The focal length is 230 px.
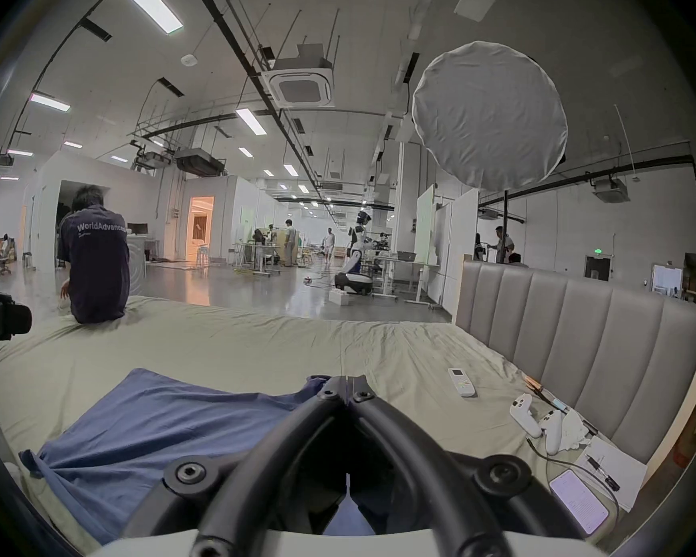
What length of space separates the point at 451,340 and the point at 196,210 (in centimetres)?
817.3

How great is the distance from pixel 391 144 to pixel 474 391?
290.04 inches

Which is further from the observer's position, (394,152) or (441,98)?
(394,152)

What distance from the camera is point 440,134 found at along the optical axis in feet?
3.36

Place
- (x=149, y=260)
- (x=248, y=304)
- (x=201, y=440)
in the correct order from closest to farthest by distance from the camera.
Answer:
(x=201, y=440) → (x=248, y=304) → (x=149, y=260)

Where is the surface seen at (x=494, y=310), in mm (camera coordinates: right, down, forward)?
(591, 127, 791)

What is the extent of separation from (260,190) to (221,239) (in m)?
2.12

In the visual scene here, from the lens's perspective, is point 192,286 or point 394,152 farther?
point 394,152

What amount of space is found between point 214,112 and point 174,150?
2.31m

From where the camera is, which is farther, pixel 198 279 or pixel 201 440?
pixel 198 279

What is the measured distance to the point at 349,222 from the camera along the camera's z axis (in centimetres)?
693.6

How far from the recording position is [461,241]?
2.90 m

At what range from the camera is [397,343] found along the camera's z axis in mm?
853

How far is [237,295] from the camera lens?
3397 mm

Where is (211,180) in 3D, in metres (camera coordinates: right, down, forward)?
(-4.503, -3.242, 6.224)

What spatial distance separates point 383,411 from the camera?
75mm

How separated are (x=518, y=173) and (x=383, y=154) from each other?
6614 mm

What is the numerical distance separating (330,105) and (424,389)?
4.19 m

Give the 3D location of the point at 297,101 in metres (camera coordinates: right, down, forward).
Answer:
(-0.853, -2.974, 3.004)

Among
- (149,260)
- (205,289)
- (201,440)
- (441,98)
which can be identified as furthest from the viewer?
(149,260)

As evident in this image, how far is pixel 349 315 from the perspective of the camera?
2.91 metres

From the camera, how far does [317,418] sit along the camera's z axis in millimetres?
74

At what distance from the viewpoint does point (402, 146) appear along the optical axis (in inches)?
223.42
